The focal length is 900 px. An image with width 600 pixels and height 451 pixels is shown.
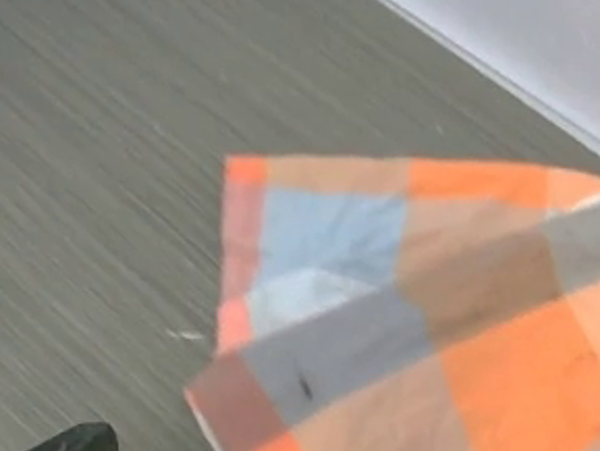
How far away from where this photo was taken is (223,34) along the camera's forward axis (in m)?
0.757

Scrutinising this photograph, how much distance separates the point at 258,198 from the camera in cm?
64.1

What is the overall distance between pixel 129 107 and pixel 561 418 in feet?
1.307

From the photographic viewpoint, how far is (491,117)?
70.4 cm

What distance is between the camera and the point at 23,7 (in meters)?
0.775

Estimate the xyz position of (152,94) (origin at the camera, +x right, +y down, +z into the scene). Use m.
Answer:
(-0.110, -0.098, 0.719)

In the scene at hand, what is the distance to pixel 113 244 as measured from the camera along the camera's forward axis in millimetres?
635

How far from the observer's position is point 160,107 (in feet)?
2.332

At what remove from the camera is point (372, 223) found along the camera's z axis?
0.628 metres

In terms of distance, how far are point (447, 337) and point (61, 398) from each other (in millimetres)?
242

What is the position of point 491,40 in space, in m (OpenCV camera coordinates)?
(0.157, -0.148, 0.737)

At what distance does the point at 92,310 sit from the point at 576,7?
40.1 cm

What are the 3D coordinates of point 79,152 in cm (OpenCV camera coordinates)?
(-15.7, -5.1, 68.3)

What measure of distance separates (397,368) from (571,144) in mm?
284

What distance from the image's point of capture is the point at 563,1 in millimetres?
659

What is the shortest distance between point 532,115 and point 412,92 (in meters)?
0.096

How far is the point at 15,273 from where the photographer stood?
2.039 ft

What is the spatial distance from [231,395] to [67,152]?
276 millimetres
